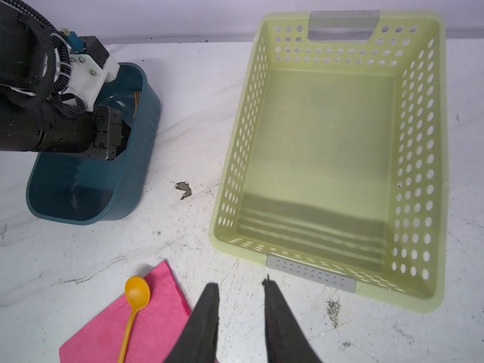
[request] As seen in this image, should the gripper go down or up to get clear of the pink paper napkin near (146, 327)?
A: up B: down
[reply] A
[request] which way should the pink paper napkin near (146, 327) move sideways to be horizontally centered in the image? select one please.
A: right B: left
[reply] A
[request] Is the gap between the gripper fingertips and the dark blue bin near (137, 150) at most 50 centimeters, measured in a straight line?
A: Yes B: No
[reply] A
